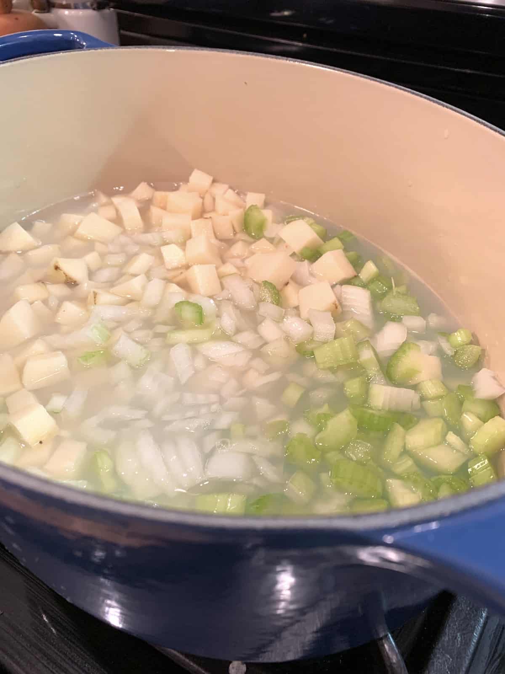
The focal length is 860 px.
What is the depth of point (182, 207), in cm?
45.8
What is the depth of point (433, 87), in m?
0.439
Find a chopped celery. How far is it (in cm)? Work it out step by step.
Position in the image: (221, 504)
Endpoints: (195, 502), (245, 505)
Span in the image = √((245 - 195)² + (505 - 502)²) = 50 px
Real span ≈ 1.8 cm
Depth = focal length × real span / span in the image = 860 × 1.8 / 50 = 31.0 cm
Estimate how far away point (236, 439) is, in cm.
34.3
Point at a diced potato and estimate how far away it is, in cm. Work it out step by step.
Position in the image: (271, 268)
Endpoints: (248, 266), (294, 269)
Span in the image = √((294 - 248)² + (269 - 266)²) = 46 px
Real span ≈ 2.3 cm
Depth = focal length × real span / span in the image = 860 × 2.3 / 46 = 43.0 cm
